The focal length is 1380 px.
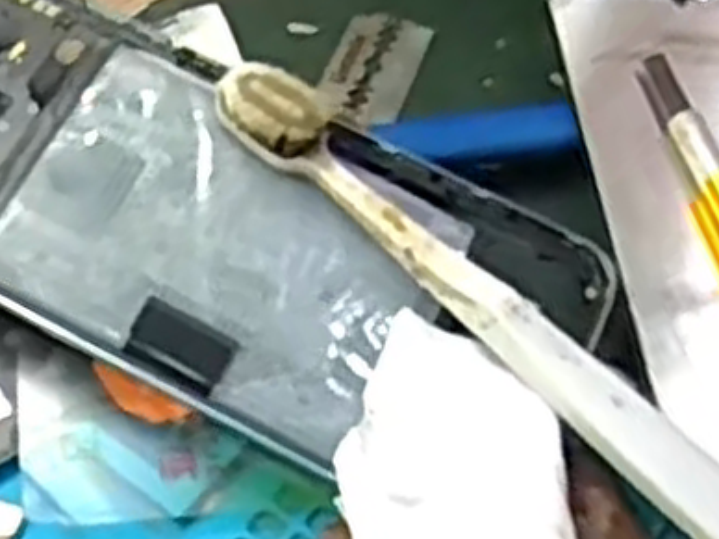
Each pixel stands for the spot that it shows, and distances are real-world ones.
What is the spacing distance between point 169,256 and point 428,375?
0.191 ft

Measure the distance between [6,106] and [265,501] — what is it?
4.08 inches

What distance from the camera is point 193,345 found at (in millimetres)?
280

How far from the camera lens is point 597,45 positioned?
0.347 meters

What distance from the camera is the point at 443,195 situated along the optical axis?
12.23 inches

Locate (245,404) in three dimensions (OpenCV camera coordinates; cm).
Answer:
(-2.3, 2.7, 28.0)

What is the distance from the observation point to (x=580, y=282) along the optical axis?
1.015ft

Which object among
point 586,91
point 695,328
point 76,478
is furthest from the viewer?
point 586,91

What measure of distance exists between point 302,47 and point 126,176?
3.51 inches

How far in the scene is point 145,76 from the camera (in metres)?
0.303

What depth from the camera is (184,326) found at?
0.280 m

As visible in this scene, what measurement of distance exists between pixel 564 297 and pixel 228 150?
0.080m

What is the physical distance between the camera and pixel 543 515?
10.43 inches

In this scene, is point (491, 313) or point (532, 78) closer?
point (491, 313)

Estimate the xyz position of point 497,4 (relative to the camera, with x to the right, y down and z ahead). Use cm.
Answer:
(3.8, -7.4, 38.4)

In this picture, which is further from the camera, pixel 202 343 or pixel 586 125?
pixel 586 125

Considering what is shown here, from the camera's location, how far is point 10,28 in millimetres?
311

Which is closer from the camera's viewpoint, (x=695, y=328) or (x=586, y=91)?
(x=695, y=328)

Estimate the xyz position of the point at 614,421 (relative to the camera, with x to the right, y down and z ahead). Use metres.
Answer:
(0.049, 0.029, 0.276)

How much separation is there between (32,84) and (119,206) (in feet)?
0.132

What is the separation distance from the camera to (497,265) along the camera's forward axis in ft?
1.018

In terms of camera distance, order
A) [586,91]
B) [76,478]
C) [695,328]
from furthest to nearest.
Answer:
[586,91] → [695,328] → [76,478]

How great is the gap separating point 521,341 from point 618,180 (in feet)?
0.202
